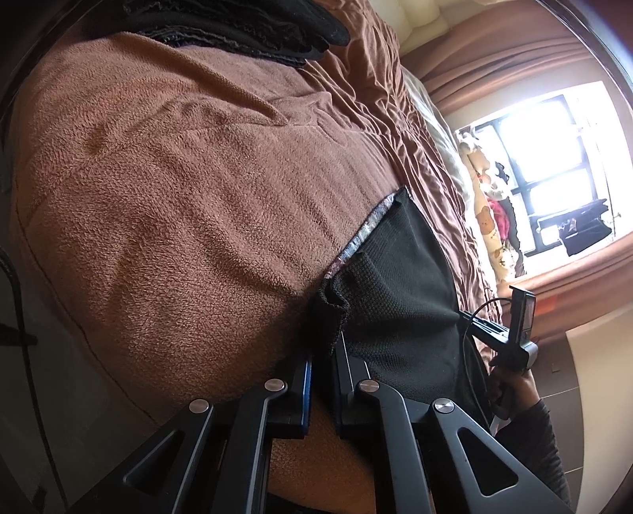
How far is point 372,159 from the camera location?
0.308m

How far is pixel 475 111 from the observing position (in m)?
1.083

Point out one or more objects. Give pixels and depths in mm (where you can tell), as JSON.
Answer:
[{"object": "blanket", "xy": [190, 205], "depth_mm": 94}, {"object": "bright window", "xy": [554, 165]}, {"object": "pants", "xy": [399, 285]}]

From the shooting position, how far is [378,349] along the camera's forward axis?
16.3cm

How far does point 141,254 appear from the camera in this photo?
74 millimetres

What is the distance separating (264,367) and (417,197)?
0.464 metres

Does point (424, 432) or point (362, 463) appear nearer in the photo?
point (424, 432)

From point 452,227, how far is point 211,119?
0.640 meters

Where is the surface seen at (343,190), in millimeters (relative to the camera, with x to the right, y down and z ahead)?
(24, -77, 214)

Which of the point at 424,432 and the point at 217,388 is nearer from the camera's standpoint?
the point at 424,432

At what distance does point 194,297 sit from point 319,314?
2.49 inches

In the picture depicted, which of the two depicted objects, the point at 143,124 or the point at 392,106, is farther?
the point at 392,106

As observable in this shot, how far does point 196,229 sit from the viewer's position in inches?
3.72

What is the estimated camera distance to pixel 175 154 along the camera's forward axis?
90mm

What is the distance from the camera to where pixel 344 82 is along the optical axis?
33.7cm

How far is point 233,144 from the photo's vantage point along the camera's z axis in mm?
124

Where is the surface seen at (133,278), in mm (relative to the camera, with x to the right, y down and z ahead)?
(-67, 2, 70)

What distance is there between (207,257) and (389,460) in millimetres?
98
